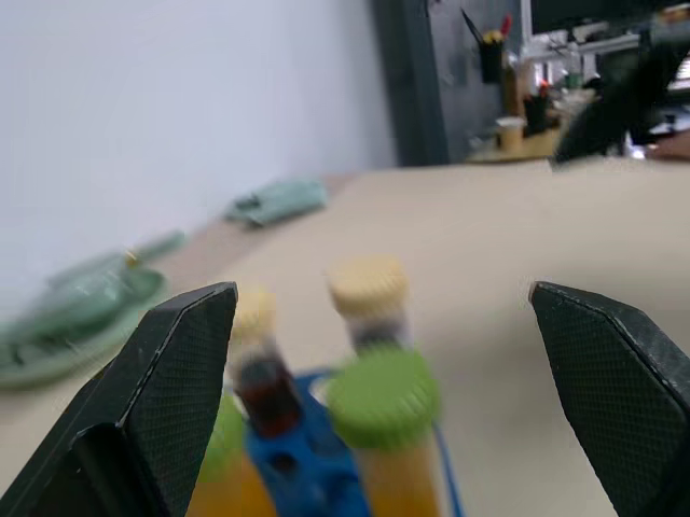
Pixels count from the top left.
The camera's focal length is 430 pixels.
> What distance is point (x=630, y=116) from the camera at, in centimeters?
It's roughly 20.2 cm from the lens.
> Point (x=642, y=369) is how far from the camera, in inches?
Point (x=642, y=369) sits about 2.5 in away.
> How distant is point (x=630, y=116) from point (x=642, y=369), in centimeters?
It's about 18.7 cm.
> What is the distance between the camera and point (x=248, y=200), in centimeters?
That's 71.3 cm.
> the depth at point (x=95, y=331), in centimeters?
Approximately 42.3 cm.
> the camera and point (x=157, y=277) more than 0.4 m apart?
Yes.
